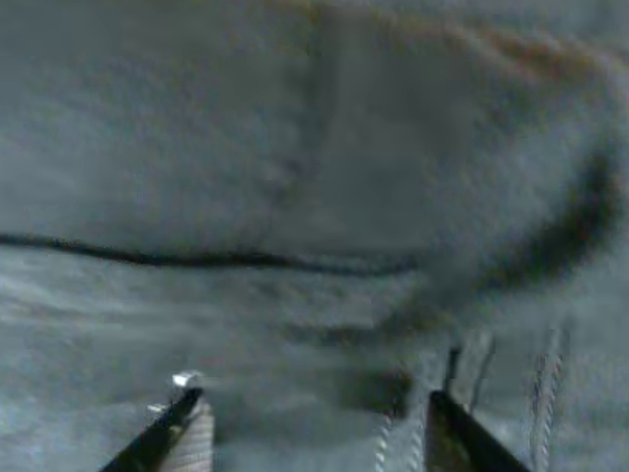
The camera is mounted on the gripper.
What depth does the camera see the spot at pixel x=258, y=376 at? Reply in plain English.
=> Maybe 120 mm.
Depth to the spot at pixel x=317, y=426, please. Reply in plain English.
=> Estimated at 124 mm.
What's the camera's distance to the spot at pixel x=350, y=323? Reply in plain English.
=> That's 121 mm.
Give an estimate of the distance between the spot at pixel x=525, y=432 and the spot at pixel x=488, y=392. Reply in plain English.
=> Straight line: 18 mm.
Please determine whether the spot at pixel x=626, y=359 is closer to the camera than the spot at pixel x=162, y=443. Write 1 for yes and 0 for no.
=> 0
I want to know how far the spot at pixel x=488, y=392 is from the camera. Reply in plain English.
=> The camera is 134 mm from the spot at pixel x=488, y=392.
From this vantage point, how far off is the spot at pixel x=525, y=432? Reply in plain English.
=> Somewhere near 138 mm.
